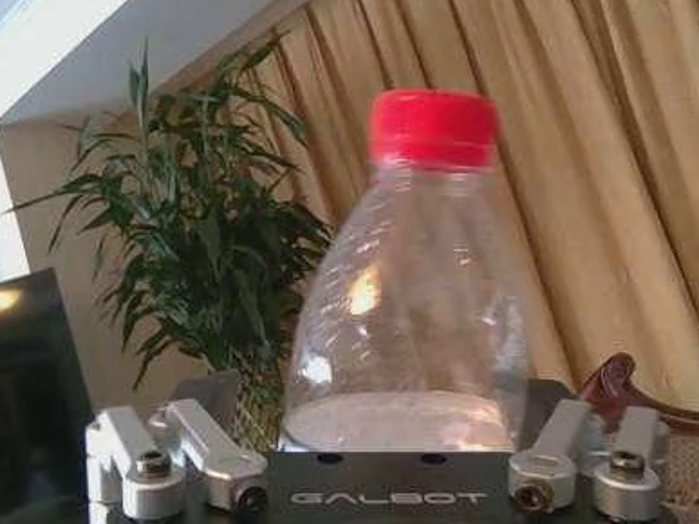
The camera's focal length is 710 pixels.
Which is closer: the point at <681, 481>, the point at <336, 100>? Answer: point at <681, 481>
Please report the distance between the lens and the point at <573, 317>. (in m) Answer: 2.22
Compare the depth of the point at <611, 244> and the point at <103, 378>; which is closer to the camera? Answer: point at <611, 244>
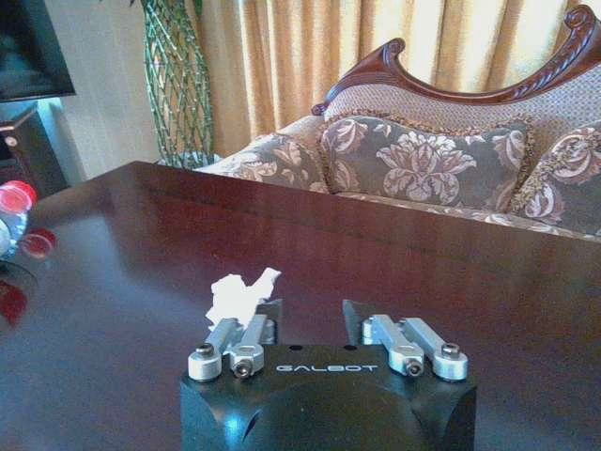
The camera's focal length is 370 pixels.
Which is closer: the point at <569, 111>, the point at <73, 288>? Answer: point at <73, 288>
Please report the distance between the lens and the point at <37, 424>. (in m) Answer: 0.21
Compare the depth of the point at <75, 301> and the point at <71, 64>; which is closer to the camera? Answer: point at <75, 301>
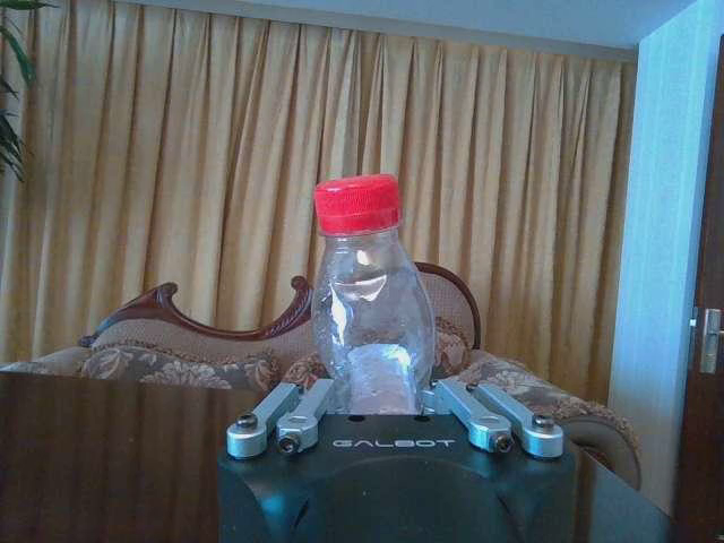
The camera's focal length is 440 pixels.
Please report the distance between the lens and the point at <230, 61>. (in m) Answer: 2.41
Compare the depth of the point at <597, 69> and the point at <687, 213>; which is closer to the camera? Answer: point at <687, 213>
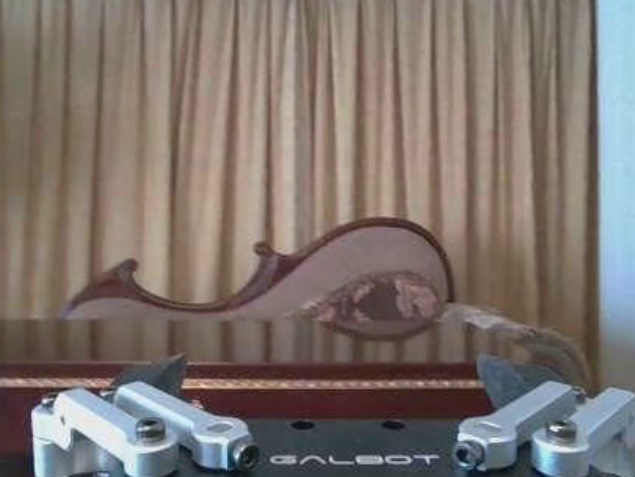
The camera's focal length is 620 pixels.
Please report the distance between the lens and the point at <287, 189>. (in m) Answer: 3.10
